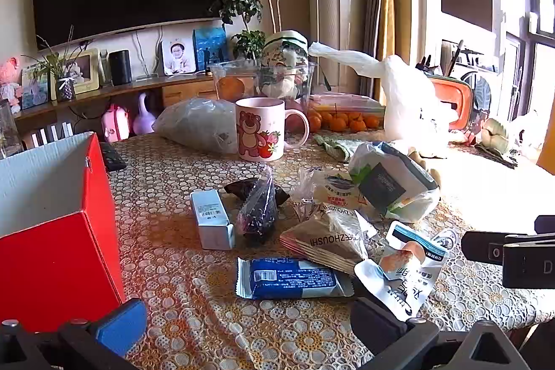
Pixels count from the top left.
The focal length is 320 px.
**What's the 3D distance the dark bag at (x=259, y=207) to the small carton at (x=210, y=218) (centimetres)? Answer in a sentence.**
The distance of the dark bag at (x=259, y=207) from the small carton at (x=210, y=218) is about 5.1 centimetres.

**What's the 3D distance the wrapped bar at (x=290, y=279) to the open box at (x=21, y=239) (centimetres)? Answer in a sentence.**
The distance of the wrapped bar at (x=290, y=279) from the open box at (x=21, y=239) is about 21.1 centimetres.

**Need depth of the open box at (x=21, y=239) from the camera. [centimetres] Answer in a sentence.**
The camera sees the open box at (x=21, y=239) at a depth of 17.1 centimetres.

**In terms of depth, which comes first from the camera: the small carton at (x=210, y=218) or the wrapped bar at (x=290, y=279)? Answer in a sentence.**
Comparing the small carton at (x=210, y=218) with the wrapped bar at (x=290, y=279), the nearer to the camera is the wrapped bar.

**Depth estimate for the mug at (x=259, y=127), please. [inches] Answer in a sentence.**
The mug at (x=259, y=127) sits 18.9 inches from the camera.

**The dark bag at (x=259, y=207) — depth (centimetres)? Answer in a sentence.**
The distance from the camera to the dark bag at (x=259, y=207) is 31.2 centimetres.

